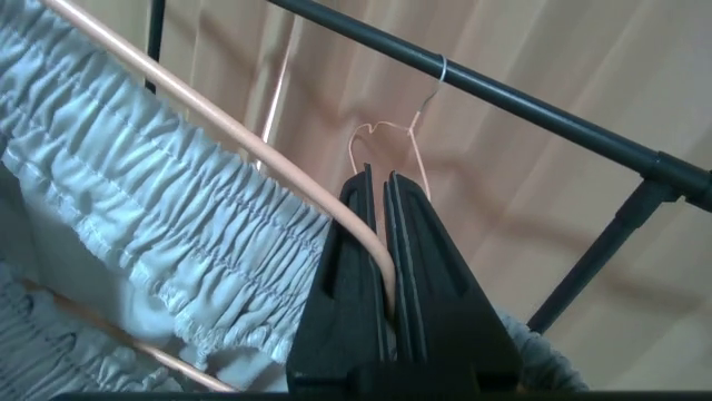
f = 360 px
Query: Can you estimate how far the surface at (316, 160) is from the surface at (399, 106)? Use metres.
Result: 0.199 meters
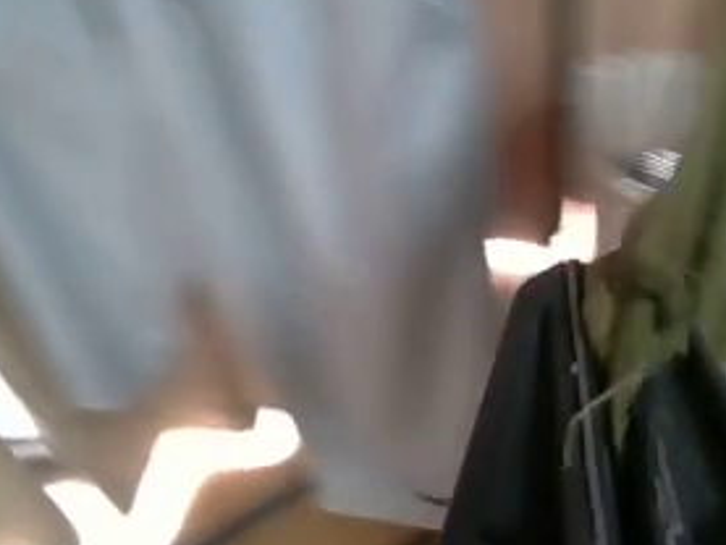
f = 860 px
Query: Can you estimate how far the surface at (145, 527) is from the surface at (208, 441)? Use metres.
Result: 0.126 meters
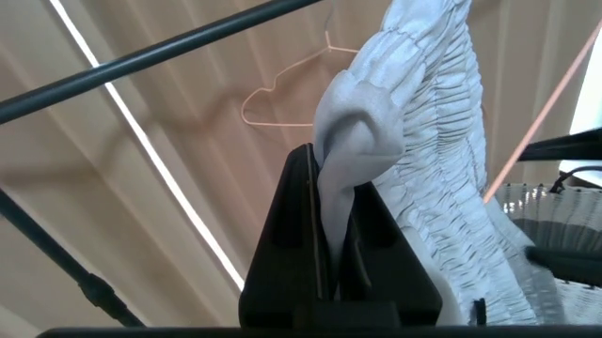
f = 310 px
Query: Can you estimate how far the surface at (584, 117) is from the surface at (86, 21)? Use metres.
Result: 1.482 meters
